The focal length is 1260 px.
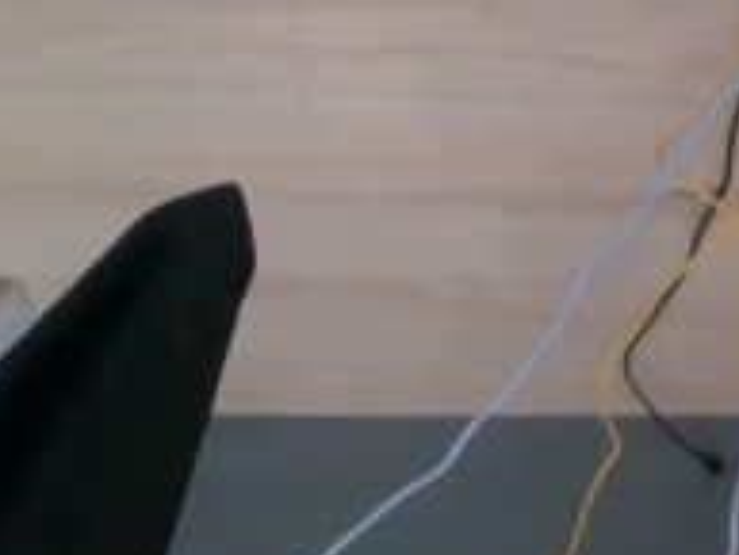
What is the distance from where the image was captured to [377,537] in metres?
1.247

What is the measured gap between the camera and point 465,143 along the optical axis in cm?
104.0

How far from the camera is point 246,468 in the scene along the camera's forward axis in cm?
131.8

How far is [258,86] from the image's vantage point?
1028 mm

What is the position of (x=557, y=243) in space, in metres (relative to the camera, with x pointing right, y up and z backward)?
(0.164, 0.029, -1.110)

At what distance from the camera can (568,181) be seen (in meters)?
1.052

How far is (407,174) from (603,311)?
23.2 cm

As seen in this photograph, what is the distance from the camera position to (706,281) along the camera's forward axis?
1109mm

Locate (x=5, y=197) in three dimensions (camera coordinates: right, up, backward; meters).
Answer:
(-0.289, 0.066, -1.161)

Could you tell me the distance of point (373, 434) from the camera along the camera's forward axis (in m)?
1.316

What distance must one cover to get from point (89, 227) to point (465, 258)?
31.9 cm

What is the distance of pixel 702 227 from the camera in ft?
3.485

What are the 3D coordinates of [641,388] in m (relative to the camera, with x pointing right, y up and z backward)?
(0.266, -0.109, -1.235)

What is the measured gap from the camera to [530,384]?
4.142 ft
